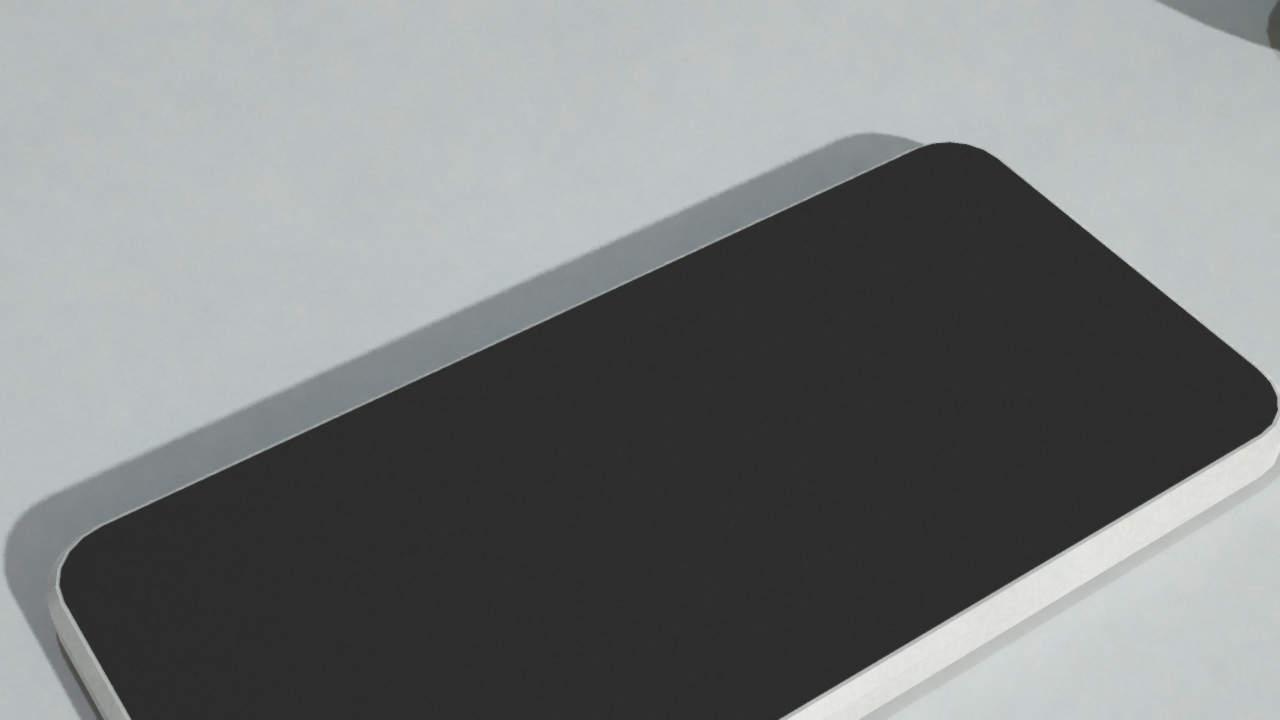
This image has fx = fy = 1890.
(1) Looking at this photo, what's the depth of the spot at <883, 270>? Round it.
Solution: I'd estimate 0.27 m.
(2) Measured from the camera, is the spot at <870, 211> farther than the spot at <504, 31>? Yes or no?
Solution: No.
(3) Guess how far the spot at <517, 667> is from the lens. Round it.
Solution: I'd estimate 0.22 m.
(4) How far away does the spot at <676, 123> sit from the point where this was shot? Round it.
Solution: 0.30 m or so.
